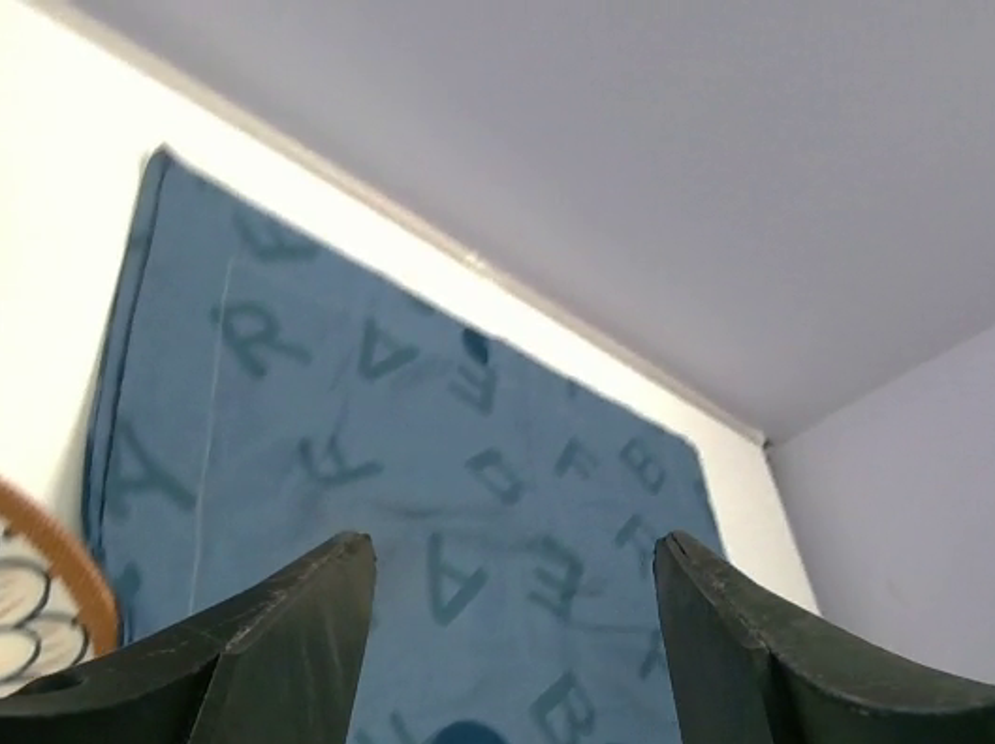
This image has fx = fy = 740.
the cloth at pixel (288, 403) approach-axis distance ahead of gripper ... 22 cm
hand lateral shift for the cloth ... left by 14 cm
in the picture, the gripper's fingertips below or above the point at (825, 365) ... below
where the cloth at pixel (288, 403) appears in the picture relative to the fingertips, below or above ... above
